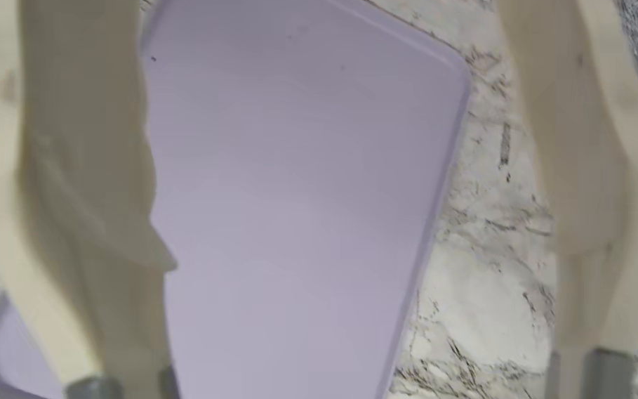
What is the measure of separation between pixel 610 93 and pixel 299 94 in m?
0.360

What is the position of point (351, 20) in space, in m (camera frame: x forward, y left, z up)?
(0.447, -0.033, 0.149)

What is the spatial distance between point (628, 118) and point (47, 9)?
8.3cm

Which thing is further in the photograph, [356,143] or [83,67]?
[356,143]

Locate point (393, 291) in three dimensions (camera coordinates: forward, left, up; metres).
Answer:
(0.375, -0.062, -0.071)

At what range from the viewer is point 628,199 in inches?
2.44

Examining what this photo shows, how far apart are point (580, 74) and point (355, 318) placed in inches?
12.25

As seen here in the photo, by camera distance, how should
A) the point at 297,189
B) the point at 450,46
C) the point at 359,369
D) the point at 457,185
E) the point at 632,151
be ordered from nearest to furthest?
the point at 632,151 < the point at 359,369 < the point at 297,189 < the point at 457,185 < the point at 450,46

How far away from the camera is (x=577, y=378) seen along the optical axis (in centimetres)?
6.2

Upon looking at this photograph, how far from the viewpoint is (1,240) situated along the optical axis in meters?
0.062

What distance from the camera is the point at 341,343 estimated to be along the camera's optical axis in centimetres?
35.6

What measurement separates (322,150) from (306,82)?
5.8cm

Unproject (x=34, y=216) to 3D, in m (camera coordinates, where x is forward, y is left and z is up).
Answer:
(0.064, 0.035, -0.003)

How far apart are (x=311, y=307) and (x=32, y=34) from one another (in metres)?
0.309

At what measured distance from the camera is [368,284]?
374 millimetres

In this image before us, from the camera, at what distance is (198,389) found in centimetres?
33.3

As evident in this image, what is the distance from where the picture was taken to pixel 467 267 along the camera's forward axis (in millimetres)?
396

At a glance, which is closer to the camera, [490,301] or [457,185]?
[490,301]

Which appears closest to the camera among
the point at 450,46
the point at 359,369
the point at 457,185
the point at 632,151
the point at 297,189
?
the point at 632,151

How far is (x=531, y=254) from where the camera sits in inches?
16.11

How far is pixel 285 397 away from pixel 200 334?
0.075 metres

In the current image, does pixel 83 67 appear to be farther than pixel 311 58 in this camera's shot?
No

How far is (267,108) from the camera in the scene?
0.406m
